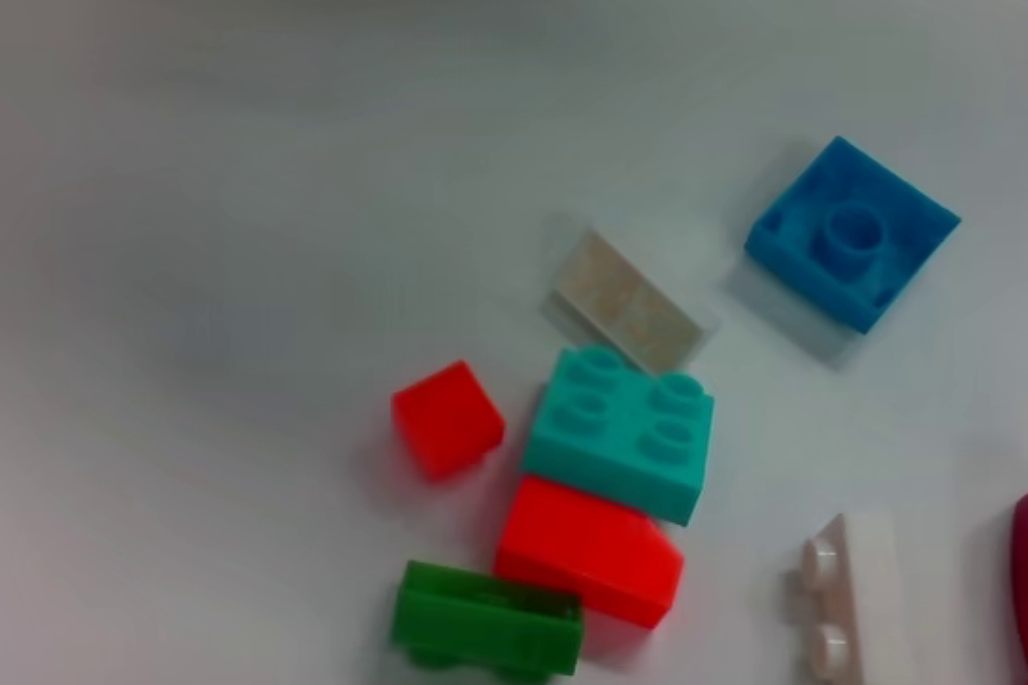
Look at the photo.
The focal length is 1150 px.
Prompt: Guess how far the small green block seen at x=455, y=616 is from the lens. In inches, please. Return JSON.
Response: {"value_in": 7.5}

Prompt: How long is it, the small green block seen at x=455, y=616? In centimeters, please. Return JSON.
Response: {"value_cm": 3.1}

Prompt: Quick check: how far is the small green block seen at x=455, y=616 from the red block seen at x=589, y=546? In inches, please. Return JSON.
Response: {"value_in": 1.0}

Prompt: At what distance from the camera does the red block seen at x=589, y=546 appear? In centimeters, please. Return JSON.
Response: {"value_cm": 19.7}

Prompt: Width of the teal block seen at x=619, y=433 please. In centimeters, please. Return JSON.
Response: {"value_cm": 3.0}

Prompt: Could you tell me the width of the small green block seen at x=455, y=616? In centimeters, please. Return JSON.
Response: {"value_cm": 1.6}

